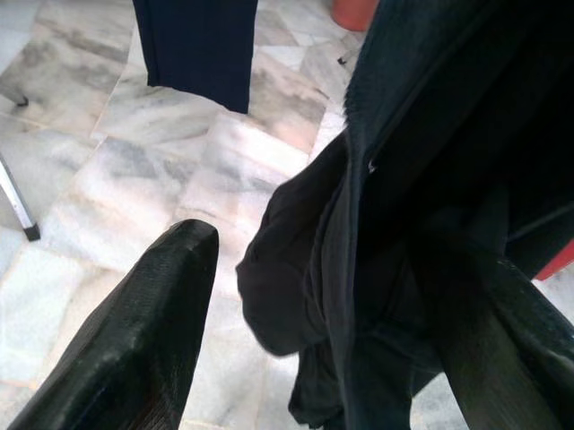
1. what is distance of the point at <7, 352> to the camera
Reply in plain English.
Measured from the camera, the point at <7, 352> is 67.5 cm away.
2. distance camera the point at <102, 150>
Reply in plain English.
Measured from the camera, the point at <102, 150> is 95.6 cm away.
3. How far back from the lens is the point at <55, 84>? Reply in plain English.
The point at <55, 84> lies at roughly 105.0 cm from the camera.
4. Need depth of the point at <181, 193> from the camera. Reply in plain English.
The distance between the camera and the point at <181, 193> comes out to 93.2 cm.
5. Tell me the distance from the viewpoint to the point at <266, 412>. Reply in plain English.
The estimated depth of the point at <266, 412> from the camera is 71.2 cm.
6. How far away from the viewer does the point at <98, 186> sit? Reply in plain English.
In camera coordinates, the point at <98, 186> has a depth of 89.7 cm.
